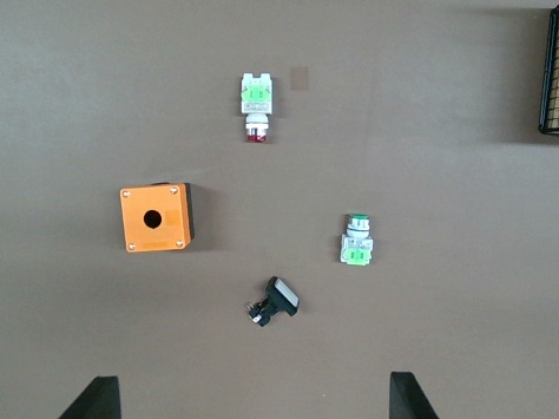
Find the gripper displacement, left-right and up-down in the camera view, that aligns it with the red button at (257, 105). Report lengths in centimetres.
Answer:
2.6 centimeters to the left, then 15.7 centimeters up.
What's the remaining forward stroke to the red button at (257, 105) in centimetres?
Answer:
41.7 centimeters.
